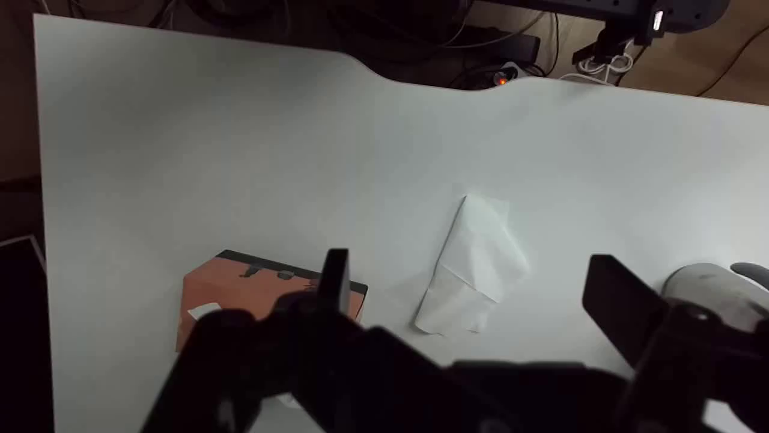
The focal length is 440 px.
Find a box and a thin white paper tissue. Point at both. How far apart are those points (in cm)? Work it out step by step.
Box: pixel (238, 280), depth ≈ 61.3 cm
Thin white paper tissue: pixel (482, 266), depth ≈ 66.0 cm
Difference in the image plane ≈ 34.9 cm
Depth difference = 66.0 − 61.3 = 4.7 cm
Total distance = √(difference in the image plane² + depth difference²) = √(34.9² + 4.7²) = 35.2 cm
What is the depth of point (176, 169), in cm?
68.6
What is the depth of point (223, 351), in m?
0.096
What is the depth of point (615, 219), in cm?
63.9
